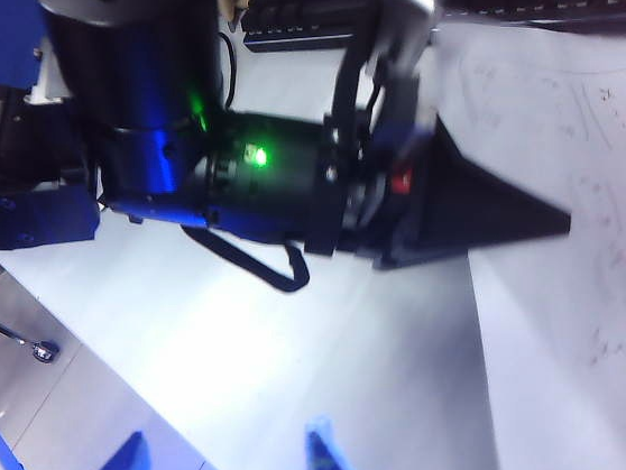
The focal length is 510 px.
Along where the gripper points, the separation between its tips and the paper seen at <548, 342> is 134mm.
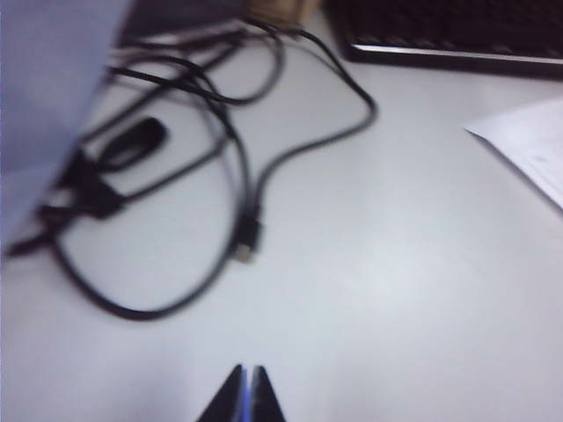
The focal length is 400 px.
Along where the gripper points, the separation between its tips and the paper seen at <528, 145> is 214mm.
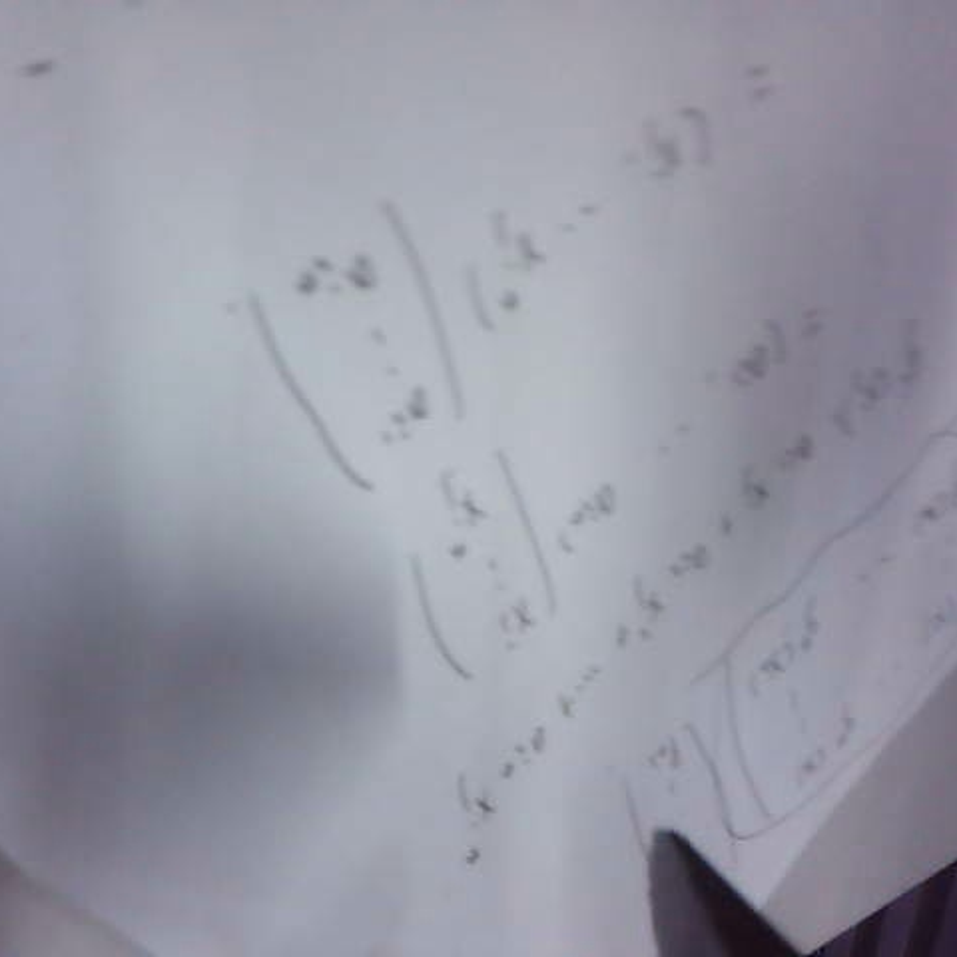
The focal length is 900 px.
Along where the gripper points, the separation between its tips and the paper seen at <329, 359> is 38mm.
